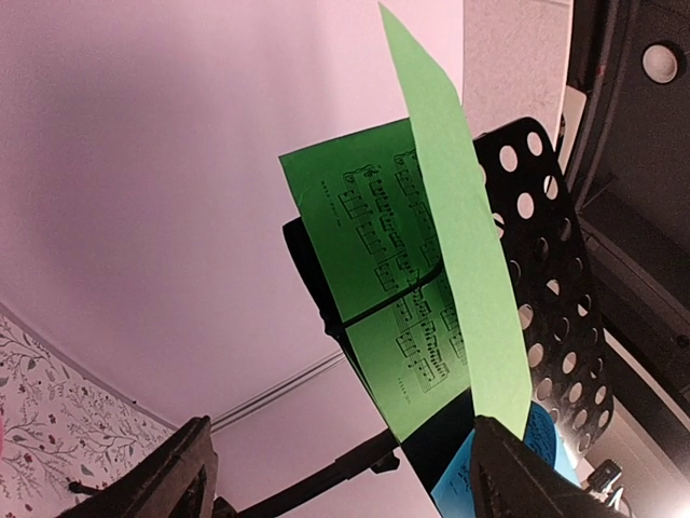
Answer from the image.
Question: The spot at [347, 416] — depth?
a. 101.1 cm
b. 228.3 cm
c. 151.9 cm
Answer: a. 101.1 cm

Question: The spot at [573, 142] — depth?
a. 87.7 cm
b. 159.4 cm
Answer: b. 159.4 cm

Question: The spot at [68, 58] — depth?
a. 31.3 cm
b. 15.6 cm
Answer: a. 31.3 cm

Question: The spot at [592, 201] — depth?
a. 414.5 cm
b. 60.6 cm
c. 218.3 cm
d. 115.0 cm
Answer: c. 218.3 cm

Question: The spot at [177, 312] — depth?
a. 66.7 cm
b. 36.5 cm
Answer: a. 66.7 cm

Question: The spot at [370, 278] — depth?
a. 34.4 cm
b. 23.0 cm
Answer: b. 23.0 cm

